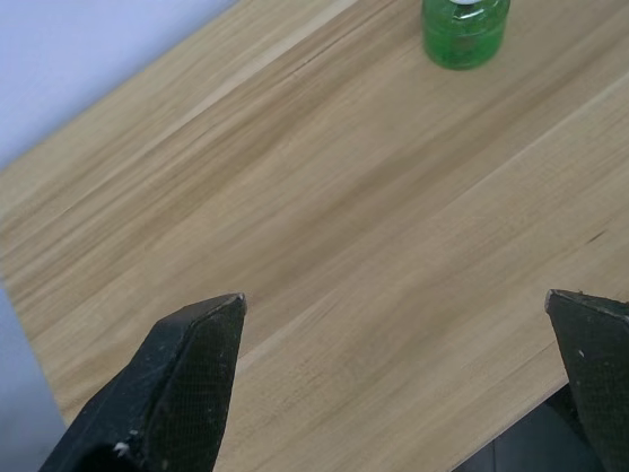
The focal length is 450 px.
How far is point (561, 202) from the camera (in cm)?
22.5
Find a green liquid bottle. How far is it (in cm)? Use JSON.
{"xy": [463, 28], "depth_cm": 23.3}
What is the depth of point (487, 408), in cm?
20.8
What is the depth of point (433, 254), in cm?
23.0
